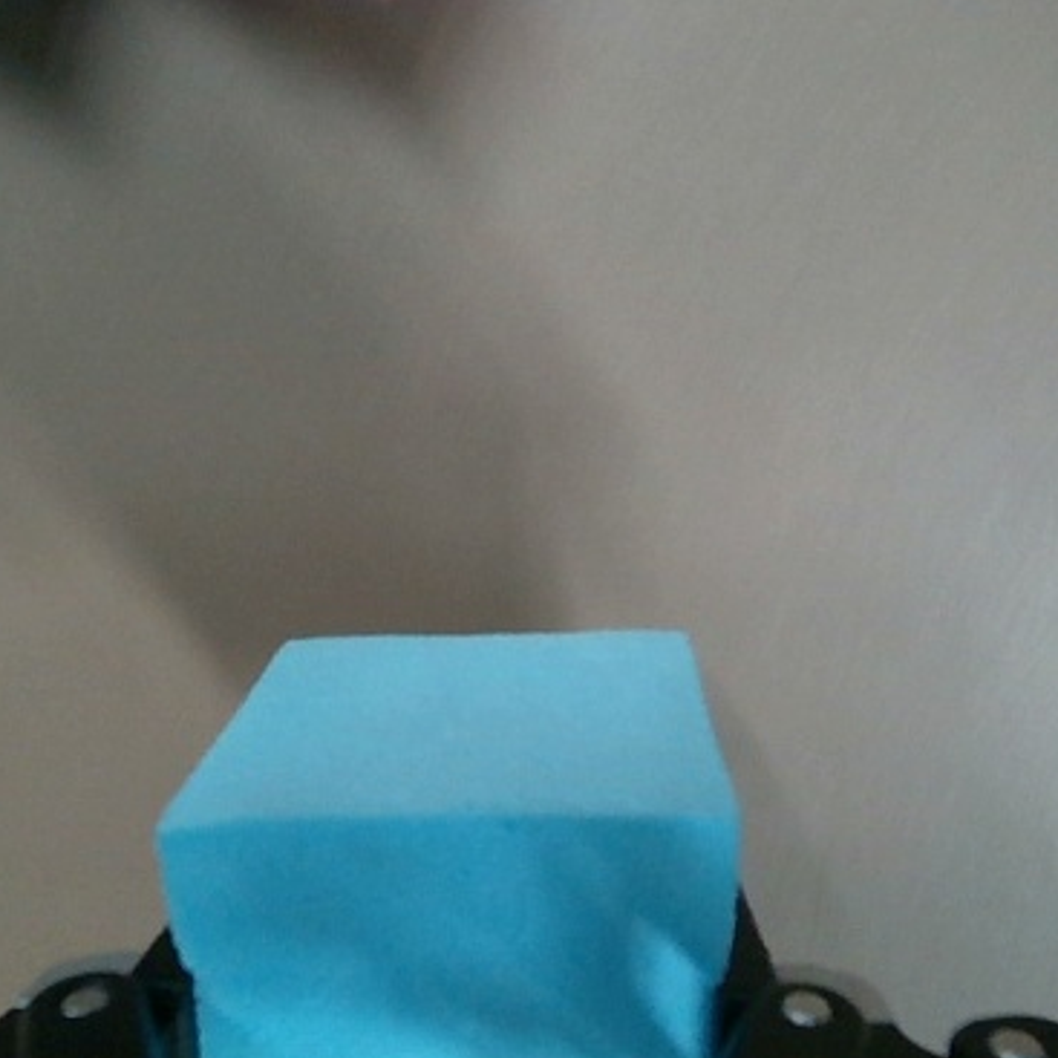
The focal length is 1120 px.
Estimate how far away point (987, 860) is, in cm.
23.0
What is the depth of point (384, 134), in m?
0.208
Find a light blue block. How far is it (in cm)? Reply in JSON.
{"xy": [454, 848], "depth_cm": 11.8}
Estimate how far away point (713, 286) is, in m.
0.208
